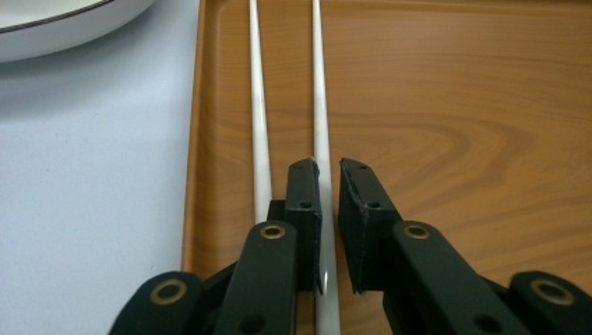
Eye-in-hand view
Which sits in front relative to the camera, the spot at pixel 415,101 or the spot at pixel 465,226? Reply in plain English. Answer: The spot at pixel 465,226 sits closer.
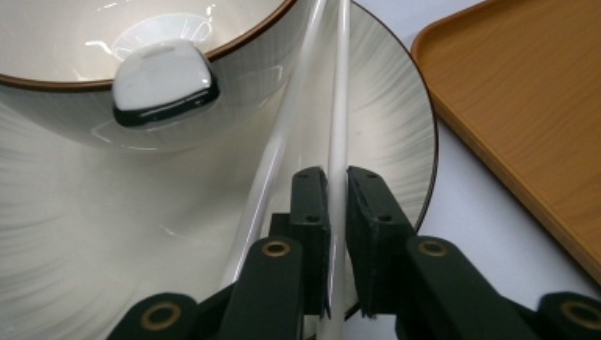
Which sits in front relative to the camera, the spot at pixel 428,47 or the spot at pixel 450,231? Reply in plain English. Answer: The spot at pixel 450,231 sits closer.
